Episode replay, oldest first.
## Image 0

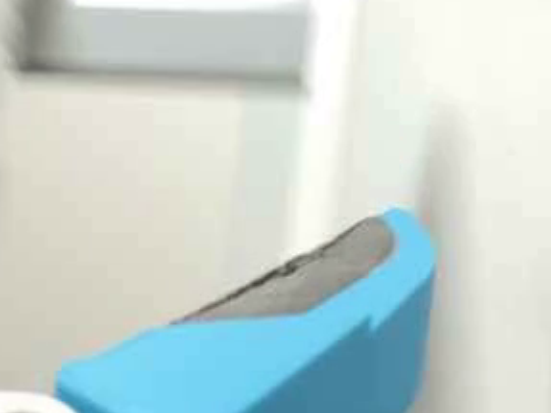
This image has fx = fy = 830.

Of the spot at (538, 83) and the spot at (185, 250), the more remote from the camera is the spot at (185, 250).
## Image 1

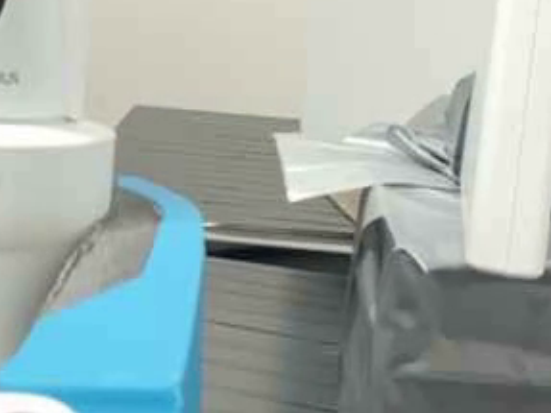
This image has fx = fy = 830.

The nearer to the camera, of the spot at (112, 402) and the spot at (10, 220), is the spot at (112, 402).
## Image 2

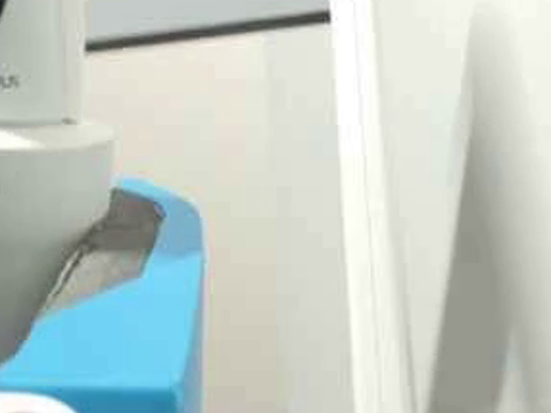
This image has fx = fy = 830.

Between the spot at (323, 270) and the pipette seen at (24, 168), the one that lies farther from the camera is the spot at (323, 270).
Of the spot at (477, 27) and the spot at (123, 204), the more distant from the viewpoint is the spot at (477, 27).
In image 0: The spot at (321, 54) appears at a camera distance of 37.2cm.
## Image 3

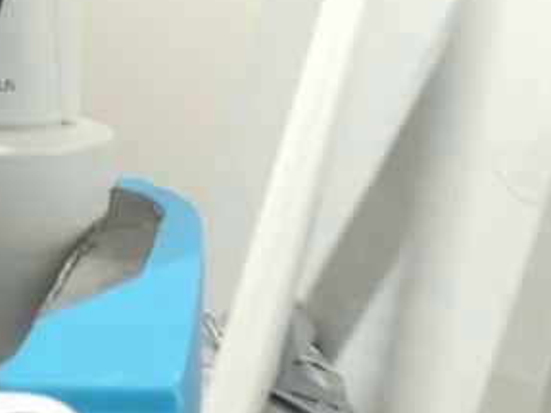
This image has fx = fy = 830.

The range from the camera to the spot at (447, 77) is 40.5cm.
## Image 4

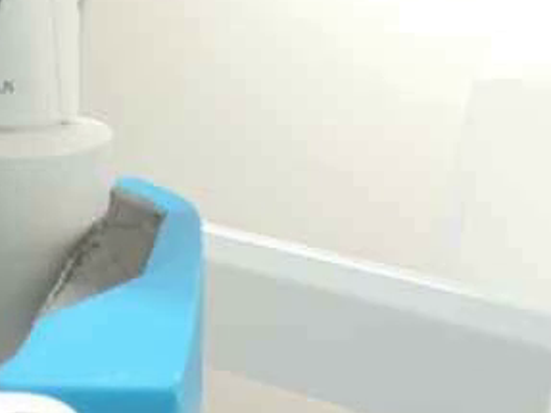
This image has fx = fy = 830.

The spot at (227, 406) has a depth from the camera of 110.0cm.
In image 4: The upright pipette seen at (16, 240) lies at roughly 11.1cm from the camera.
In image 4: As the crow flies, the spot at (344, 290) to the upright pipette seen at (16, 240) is 20.6cm.
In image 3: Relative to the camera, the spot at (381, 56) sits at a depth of 46.8cm.
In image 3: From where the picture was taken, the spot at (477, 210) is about 37.2cm away.
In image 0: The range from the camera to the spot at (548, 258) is 34.7cm.
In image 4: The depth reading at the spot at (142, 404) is 7.7cm.
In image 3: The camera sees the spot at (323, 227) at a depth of 49.8cm.
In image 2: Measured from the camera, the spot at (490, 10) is 36.7cm away.
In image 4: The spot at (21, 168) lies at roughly 10.6cm from the camera.
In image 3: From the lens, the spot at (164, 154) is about 117.8cm away.
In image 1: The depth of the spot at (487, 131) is 22.6cm.
